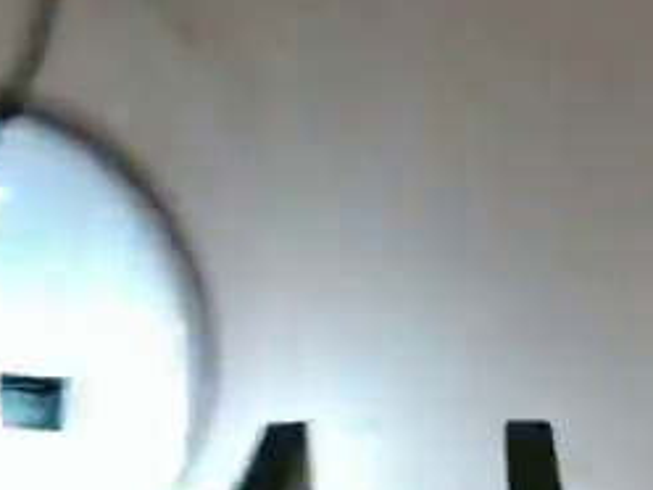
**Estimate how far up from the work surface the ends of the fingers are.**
~10.9 cm

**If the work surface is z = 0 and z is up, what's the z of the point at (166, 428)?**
~0.0 cm

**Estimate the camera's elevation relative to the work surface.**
~25.2 cm

